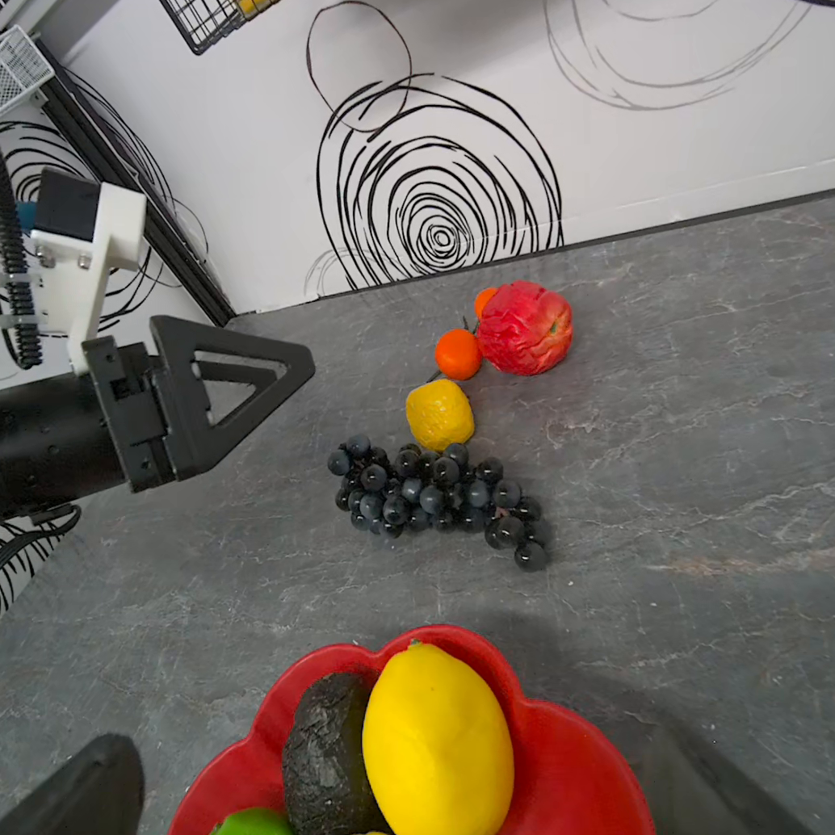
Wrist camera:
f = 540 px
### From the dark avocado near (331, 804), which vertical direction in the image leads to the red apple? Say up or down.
up

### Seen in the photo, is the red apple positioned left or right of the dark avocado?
right

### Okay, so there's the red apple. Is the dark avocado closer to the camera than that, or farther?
closer

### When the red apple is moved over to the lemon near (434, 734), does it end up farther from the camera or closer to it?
closer

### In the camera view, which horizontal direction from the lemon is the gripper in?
left

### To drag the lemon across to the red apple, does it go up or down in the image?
up

